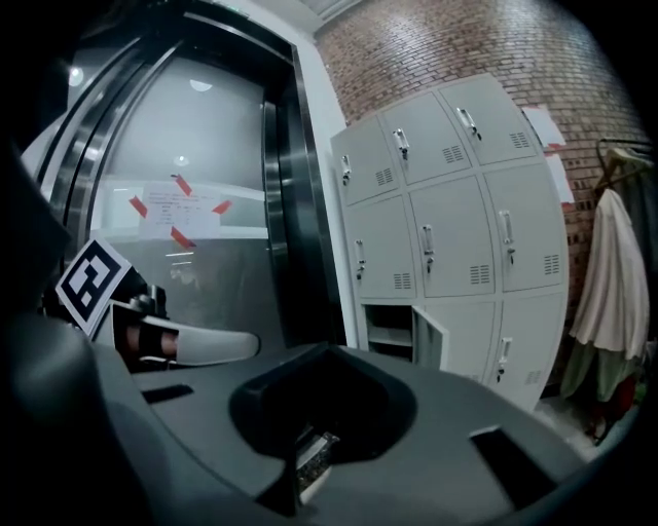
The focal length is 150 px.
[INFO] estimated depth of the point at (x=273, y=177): 72.2 cm
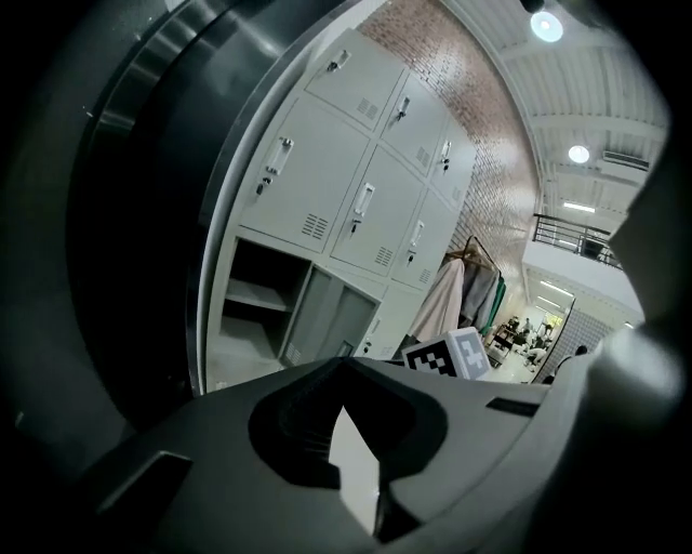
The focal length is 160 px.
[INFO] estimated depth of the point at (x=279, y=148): 35.8 cm
